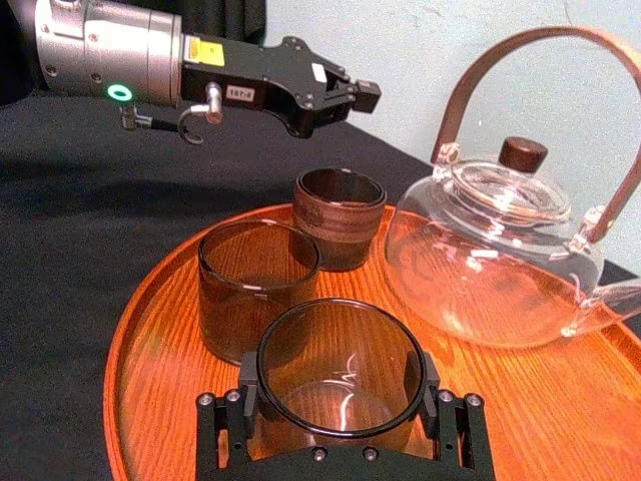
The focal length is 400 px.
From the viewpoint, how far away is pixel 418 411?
0.158 meters

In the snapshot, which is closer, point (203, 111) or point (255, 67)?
point (203, 111)

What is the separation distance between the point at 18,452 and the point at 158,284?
11.7 cm

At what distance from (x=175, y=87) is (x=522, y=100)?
0.385m

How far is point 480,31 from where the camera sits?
0.476 metres

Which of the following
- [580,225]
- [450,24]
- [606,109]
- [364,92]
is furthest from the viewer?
[450,24]

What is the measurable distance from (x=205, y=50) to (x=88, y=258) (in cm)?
17.3

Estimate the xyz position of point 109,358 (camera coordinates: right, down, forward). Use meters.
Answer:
(-0.110, 0.057, 0.201)

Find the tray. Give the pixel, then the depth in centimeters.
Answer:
(561, 401), 23.3 centimeters

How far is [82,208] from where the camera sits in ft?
1.141

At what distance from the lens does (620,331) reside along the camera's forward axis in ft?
0.917

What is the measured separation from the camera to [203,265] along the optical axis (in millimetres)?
207

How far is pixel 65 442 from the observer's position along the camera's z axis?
0.584 feet

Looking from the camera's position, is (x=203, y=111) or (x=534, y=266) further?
(x=203, y=111)

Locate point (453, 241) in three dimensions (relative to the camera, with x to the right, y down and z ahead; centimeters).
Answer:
(8.3, -0.4, 25.0)

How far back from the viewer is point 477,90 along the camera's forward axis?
495mm

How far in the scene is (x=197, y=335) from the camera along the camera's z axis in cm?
23.8

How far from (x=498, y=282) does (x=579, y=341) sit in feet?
0.321

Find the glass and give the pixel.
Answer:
(341,373)
